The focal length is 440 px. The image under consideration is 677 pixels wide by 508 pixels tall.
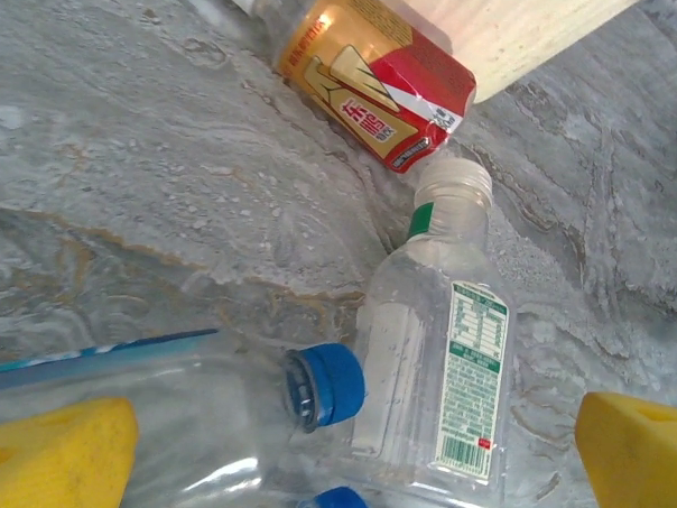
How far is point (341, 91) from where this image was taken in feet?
0.71

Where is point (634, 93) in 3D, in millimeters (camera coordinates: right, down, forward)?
(320, -173, 464)

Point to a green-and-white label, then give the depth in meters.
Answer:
[472,384], 0.167 meters

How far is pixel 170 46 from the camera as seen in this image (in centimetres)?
21.7

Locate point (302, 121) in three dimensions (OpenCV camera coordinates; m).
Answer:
(-0.020, -0.072, 0.241)

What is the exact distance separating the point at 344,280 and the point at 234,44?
13.9 cm

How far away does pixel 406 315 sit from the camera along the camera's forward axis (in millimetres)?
178

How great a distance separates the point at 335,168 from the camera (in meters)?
0.24

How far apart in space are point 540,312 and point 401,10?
20.4 cm

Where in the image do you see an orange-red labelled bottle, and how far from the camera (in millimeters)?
[370,92], 212 millimeters

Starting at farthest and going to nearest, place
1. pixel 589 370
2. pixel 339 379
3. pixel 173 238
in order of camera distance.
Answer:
1. pixel 589 370
2. pixel 173 238
3. pixel 339 379

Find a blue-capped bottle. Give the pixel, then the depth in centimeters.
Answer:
(320, 384), 15.9 centimeters

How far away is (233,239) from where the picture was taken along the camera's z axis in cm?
20.4

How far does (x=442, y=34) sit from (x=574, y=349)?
220 millimetres

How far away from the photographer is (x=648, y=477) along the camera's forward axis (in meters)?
0.07

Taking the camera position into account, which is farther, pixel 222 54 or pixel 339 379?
pixel 222 54

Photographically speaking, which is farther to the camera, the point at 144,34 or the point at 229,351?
the point at 144,34

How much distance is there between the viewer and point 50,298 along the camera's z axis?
0.536 ft

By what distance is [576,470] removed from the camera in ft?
0.87

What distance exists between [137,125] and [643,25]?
62.2 centimetres
